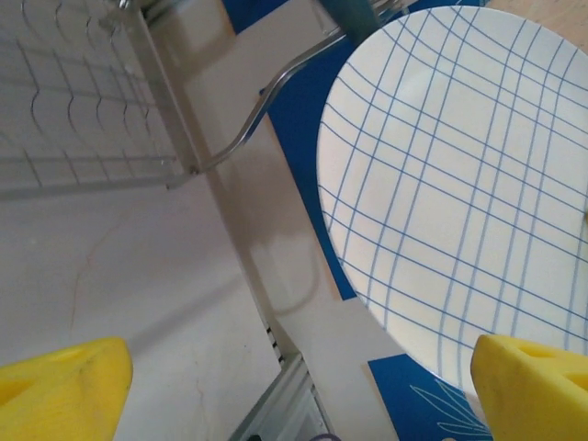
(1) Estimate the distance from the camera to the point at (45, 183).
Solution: 343 mm
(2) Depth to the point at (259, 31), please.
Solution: 642 mm
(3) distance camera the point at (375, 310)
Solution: 182 mm
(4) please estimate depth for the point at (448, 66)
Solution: 238 mm
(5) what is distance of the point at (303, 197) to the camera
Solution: 665 mm
